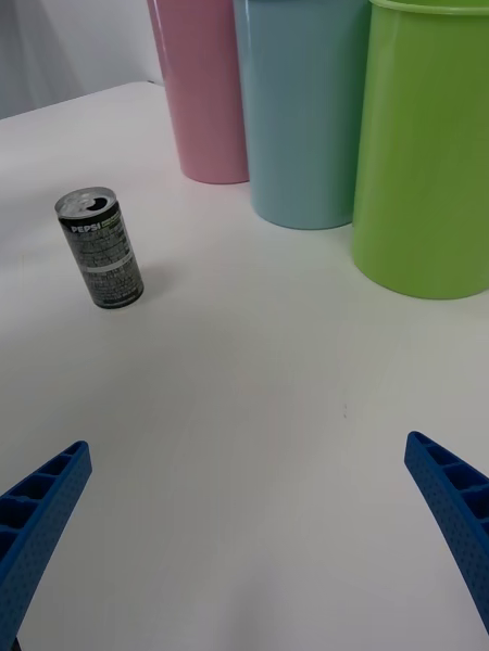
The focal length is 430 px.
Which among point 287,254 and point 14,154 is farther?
point 14,154

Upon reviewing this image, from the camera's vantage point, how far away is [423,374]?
0.333 m

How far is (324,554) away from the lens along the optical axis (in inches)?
9.65

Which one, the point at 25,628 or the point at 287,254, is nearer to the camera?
the point at 25,628

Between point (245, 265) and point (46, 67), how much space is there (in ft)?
4.727

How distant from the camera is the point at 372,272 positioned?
413 mm

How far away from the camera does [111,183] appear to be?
0.612 meters

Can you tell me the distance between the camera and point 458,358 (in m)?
0.342

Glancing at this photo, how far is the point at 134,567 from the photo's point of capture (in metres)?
0.248

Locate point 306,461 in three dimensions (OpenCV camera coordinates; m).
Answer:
(0.042, 0.092, 0.288)

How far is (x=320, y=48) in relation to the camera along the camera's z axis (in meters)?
0.361

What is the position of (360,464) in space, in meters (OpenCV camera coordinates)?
(0.077, 0.093, 0.284)

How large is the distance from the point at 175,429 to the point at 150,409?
2.8 cm

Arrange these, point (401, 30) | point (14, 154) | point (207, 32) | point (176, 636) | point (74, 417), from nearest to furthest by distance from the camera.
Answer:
1. point (176, 636)
2. point (401, 30)
3. point (74, 417)
4. point (207, 32)
5. point (14, 154)

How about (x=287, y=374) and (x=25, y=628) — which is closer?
(x=25, y=628)

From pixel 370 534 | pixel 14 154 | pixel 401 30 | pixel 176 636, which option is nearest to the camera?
pixel 176 636

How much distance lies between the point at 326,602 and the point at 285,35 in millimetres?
420

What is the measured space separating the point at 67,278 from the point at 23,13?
4.588 ft

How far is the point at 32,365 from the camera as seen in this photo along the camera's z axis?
37.0 cm

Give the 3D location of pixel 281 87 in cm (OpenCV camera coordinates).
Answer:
(3.4, -22.0, 39.2)

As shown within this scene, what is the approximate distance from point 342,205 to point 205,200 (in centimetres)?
18.4

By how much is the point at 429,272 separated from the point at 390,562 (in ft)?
0.781

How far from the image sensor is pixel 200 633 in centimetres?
22.2
